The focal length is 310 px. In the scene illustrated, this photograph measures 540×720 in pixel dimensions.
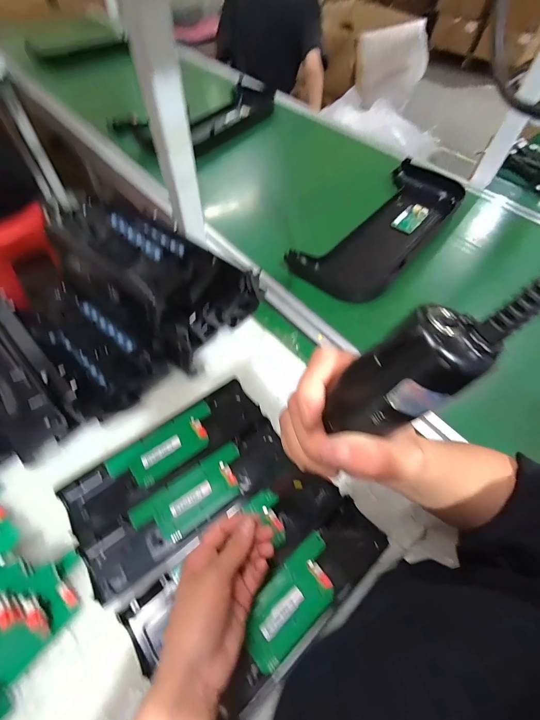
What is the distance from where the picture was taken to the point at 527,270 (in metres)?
0.81

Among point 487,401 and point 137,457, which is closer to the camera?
point 137,457

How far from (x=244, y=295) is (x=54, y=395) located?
10.90 inches

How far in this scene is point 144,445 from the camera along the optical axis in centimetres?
39.5

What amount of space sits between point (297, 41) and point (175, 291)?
62.64 inches

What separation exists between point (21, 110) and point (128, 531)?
1.74m

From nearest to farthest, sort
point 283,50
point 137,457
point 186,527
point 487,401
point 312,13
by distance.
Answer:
1. point 186,527
2. point 137,457
3. point 487,401
4. point 312,13
5. point 283,50

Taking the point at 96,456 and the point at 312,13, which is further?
the point at 312,13

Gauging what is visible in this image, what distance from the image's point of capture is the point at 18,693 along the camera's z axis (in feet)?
0.91

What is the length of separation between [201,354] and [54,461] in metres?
0.23

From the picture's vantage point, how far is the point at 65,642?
0.30 meters

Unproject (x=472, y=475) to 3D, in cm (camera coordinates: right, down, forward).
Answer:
(17.0, 9.7, 26.1)

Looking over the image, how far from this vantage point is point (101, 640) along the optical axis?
296 mm

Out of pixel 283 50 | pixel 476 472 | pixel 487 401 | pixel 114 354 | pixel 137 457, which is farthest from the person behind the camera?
pixel 283 50

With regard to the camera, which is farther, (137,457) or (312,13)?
(312,13)

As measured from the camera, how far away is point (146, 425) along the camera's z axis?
41.2 cm

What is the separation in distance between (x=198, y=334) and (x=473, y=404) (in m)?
0.96

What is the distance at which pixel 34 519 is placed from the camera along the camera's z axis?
35.8 cm

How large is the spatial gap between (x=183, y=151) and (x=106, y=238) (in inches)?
6.63

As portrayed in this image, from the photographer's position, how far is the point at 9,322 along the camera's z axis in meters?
0.41

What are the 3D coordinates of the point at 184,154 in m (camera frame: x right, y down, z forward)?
(-0.126, -0.301, 0.456)

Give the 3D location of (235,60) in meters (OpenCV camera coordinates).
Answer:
(-0.166, -1.425, 1.482)

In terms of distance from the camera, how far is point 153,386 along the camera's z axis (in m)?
0.43
